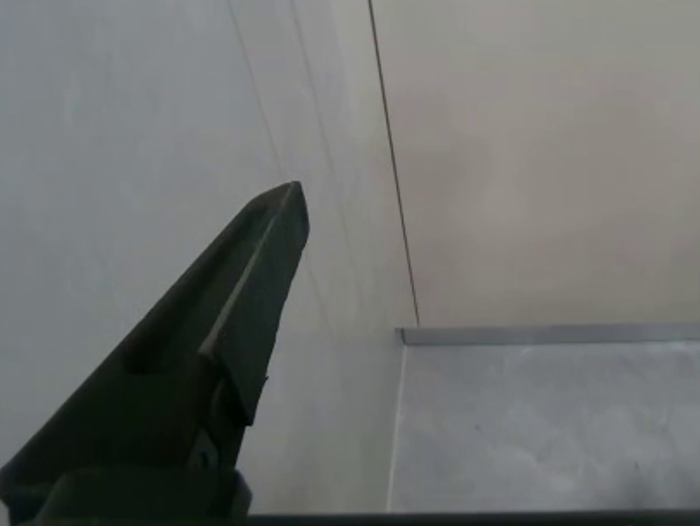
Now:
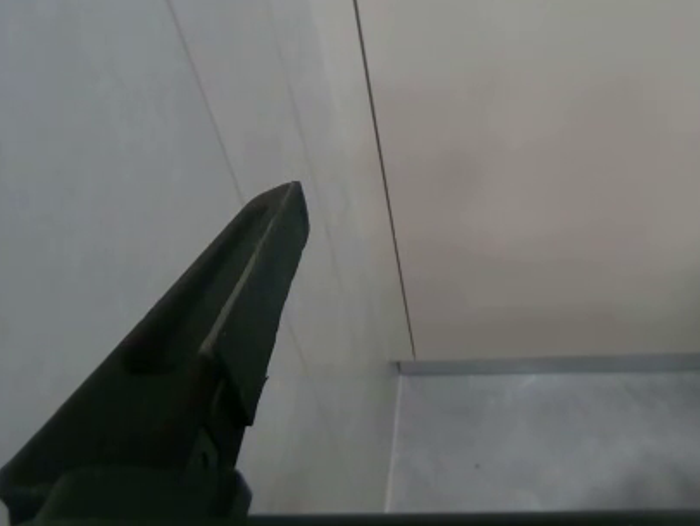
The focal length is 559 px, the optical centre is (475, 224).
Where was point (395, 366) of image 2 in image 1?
[400, 333]
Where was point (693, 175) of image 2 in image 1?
[677, 147]
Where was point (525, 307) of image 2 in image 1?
[522, 277]
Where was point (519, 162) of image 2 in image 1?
[515, 136]
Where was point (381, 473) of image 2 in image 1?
[388, 433]
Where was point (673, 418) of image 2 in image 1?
[663, 385]
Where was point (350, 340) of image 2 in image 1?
[360, 299]
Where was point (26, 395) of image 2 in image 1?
[122, 262]
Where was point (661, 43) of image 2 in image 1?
[643, 23]
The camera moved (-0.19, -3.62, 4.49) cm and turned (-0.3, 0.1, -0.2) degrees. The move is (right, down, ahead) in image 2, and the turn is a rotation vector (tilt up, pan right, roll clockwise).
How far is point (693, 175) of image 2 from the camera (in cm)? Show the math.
Same point in image 1: (677, 147)
Lens distortion: small
Corrected for the turn = (677, 147) rotated by (0.3, -0.1, 0.2) degrees = (676, 145)
Shift in y = 145 - 175 = -30 px
Pixels from centre = 145 - 224 = -79 px
Depth = (focal length · move down - pixels from centre · move ahead) / shift = (559 · (-3.62) - (-79) · 4.49) / (-30) = (-2023.58 - (-354.71)) / (-30) = -1668.87 / (-30) = 55.6 cm
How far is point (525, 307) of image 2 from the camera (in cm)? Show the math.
Same point in image 1: (522, 277)
Lens distortion: small
Corrected for the turn = (522, 277) rotated by (0.3, -0.1, 0.2) degrees = (521, 274)
Shift in y = 274 - 307 = -33 px
Pixels from centre = 274 - 224 = 50 px
Depth = (focal length · move down - pixels from centre · move ahead) / shift = (559 · (-3.62) - 50 · 4.49) / (-33) = (-2023.58 - 224.5) / (-33) = -2248.08 / (-33) = 68.1 cm
